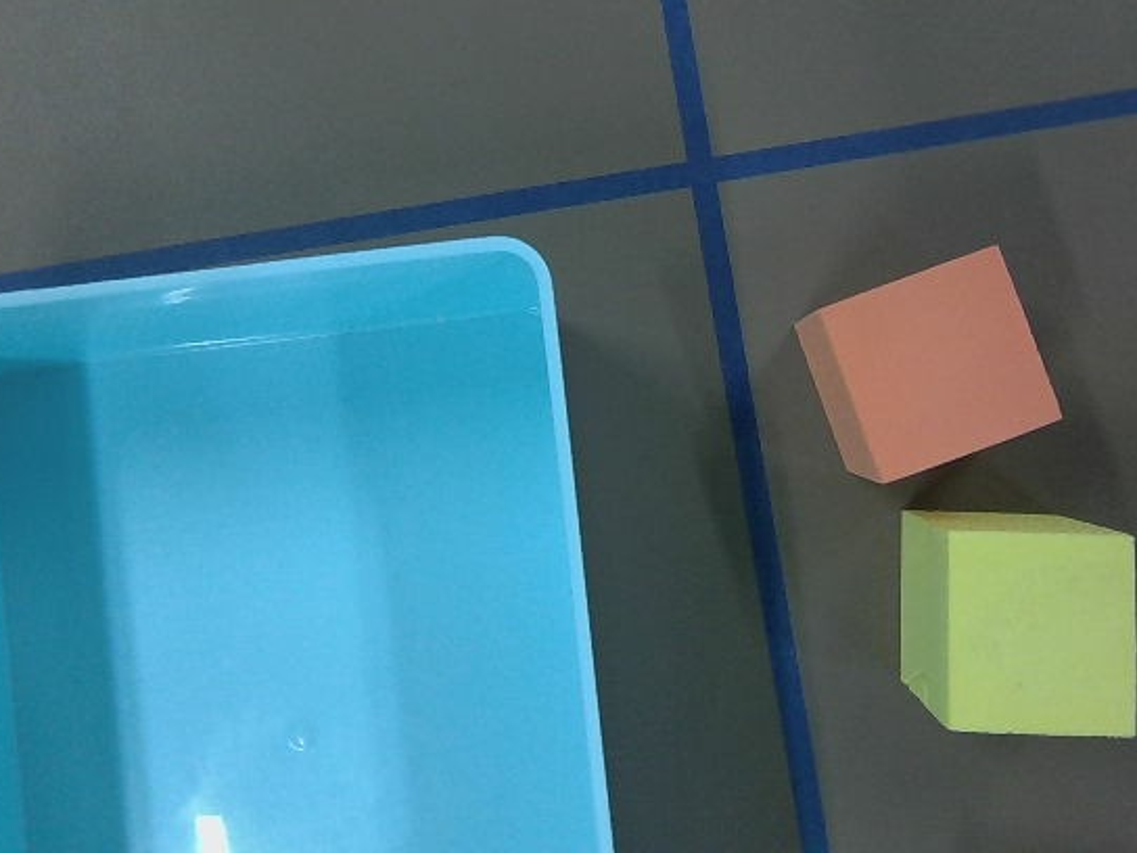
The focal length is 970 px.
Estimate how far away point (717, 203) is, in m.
0.377
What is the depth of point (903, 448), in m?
0.316
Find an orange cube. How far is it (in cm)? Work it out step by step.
Location: (926, 371)
Endpoints: (823, 407), (1029, 331)
Apparent size = sqrt((1029 - 823)^2 + (407 - 331)^2) = 220 px
Real size: about 7.5 cm
Distance = focal length * real size / apparent size = 970 * 7.5 / 220 = 33.1 cm
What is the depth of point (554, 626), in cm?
37.1
